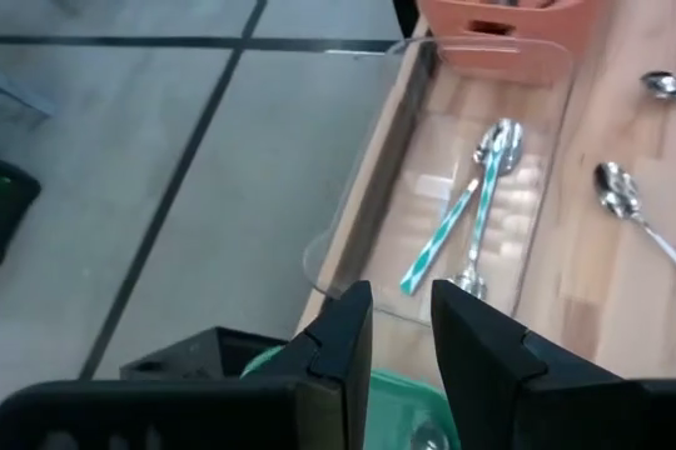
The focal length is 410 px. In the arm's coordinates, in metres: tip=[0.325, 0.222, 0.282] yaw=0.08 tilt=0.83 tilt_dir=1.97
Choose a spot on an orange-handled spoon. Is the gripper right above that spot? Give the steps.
Orange-handled spoon: at (615, 185)
Spot straight below the gripper: (483, 378)
Gap right in the picture: about 0.134 m
Gap up in the picture: about 0.155 m
Picture right, in the arm's axes = (cos(yaw), sin(yaw)) = (cos(0.08), sin(0.08)) = (0.997, 0.080)
Picture up, in the arm's axes = (-sin(yaw), cos(yaw)) = (-0.080, 0.997)
Move = gap right * picture right + gap up * picture up = 0.134 * (0.997, 0.080) + 0.155 * (-0.080, 0.997) = (0.121, 0.165) m
Target = tip + move = (0.325, 0.222) + (0.121, 0.165) = (0.446, 0.387) m
Distance to move = sqrt(0.121^2 + 0.165^2) = 0.205 m
Lined up (within 0.02 m)? 0.205 >= 0.02, so no
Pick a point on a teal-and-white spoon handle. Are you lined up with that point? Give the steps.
Teal-and-white spoon handle: at (412, 279)
Spot straight below the gripper: (483, 378)
Gap right in the picture: about -0.057 m
Gap up in the picture: about 0.094 m
Picture right, in the arm's axes = (cos(yaw), sin(yaw)) = (cos(0.08), sin(0.08)) = (0.997, 0.080)
Picture up, in the arm's axes = (-sin(yaw), cos(yaw)) = (-0.080, 0.997)
Move = gap right * picture right + gap up * picture up = -0.057 * (0.997, 0.080) + 0.094 * (-0.080, 0.997) = (-0.064, 0.089) m
Target = tip + move = (0.325, 0.222) + (-0.064, 0.089) = (0.261, 0.311) m
Distance to move = sqrt((-0.064)^2 + 0.089^2) = 0.110 m
Lined up (within 0.02 m)? 0.110 >= 0.02, so no
